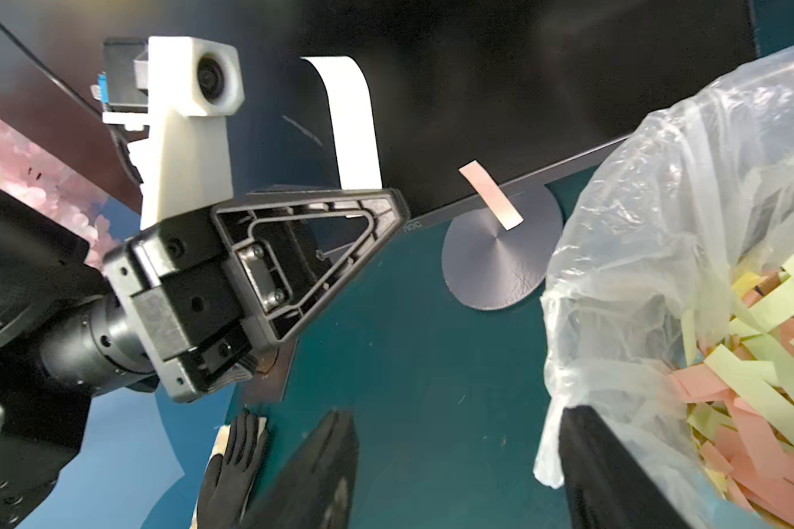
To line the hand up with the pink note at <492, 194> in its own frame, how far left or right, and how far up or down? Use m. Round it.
Right by 0.04 m, down by 0.06 m.
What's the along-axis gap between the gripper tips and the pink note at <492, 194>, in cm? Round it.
27 cm.
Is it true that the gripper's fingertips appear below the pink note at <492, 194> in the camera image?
Yes.
